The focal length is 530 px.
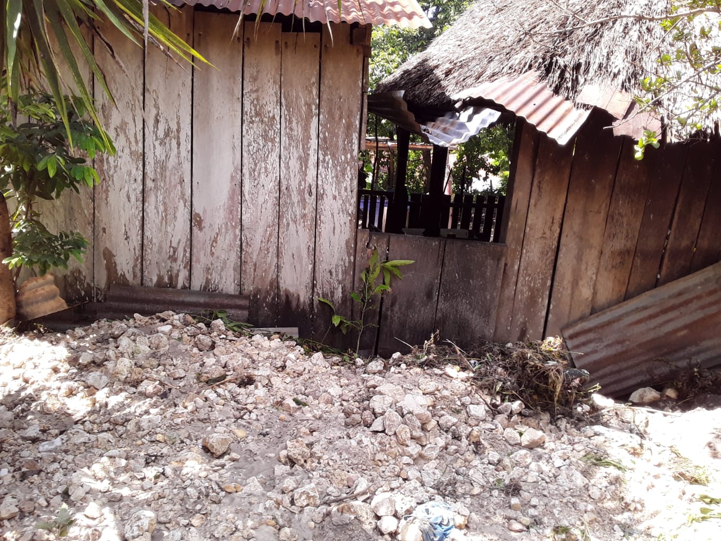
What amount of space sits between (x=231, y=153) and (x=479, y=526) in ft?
8.76

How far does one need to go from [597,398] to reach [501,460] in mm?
1325

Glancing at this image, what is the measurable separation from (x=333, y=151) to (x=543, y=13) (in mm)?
2060

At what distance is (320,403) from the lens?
283 centimetres

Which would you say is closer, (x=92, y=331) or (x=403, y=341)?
(x=92, y=331)

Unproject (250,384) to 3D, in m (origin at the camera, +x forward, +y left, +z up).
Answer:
(2.93, 0.61, -0.64)

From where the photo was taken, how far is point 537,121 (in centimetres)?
302

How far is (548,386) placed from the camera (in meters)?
3.13

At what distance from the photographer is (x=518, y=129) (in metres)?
3.61

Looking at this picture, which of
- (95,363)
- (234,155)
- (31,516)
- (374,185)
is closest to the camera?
(31,516)

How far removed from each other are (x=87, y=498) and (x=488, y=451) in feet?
5.93

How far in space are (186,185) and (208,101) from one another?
57 centimetres

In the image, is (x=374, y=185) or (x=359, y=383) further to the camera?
(x=374, y=185)

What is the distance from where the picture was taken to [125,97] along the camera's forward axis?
343 cm

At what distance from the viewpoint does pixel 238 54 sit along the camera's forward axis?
11.2 feet

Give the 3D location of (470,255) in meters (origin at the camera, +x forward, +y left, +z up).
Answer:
(3.73, -0.78, 0.11)

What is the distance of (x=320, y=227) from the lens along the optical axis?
145 inches

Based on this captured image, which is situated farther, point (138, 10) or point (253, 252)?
point (253, 252)

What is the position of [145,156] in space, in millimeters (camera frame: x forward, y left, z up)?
(3514, 1436, 759)

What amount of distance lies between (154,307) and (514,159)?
8.85ft

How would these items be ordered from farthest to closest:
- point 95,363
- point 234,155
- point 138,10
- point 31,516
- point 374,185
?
1. point 374,185
2. point 234,155
3. point 95,363
4. point 138,10
5. point 31,516

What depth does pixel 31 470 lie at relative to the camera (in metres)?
2.10

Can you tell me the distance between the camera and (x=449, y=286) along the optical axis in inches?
150
